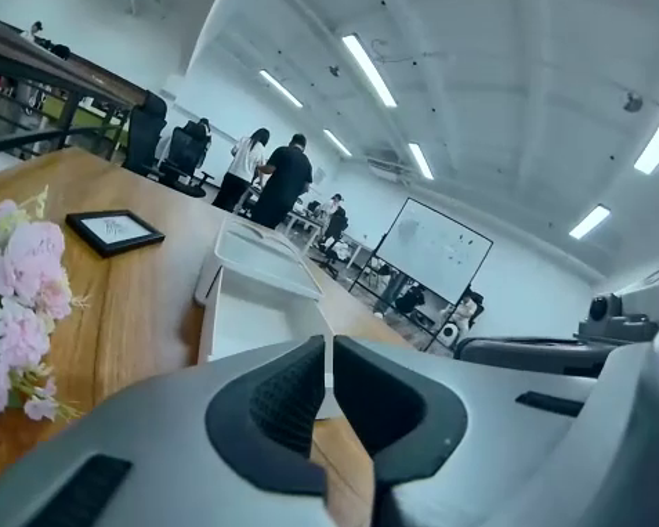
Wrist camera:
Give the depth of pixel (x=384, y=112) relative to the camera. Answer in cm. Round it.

It's roughly 366 cm from the lens.

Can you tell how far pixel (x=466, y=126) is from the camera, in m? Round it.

The camera is 2.95 m from pixel (x=466, y=126).

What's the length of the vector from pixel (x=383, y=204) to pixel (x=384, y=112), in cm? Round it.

About 229 cm apart.

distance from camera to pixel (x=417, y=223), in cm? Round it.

I'd estimate 253 cm.

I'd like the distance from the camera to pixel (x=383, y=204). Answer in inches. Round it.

Pixel (x=383, y=204) sits about 207 in away.

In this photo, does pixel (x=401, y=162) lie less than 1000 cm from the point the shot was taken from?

Yes

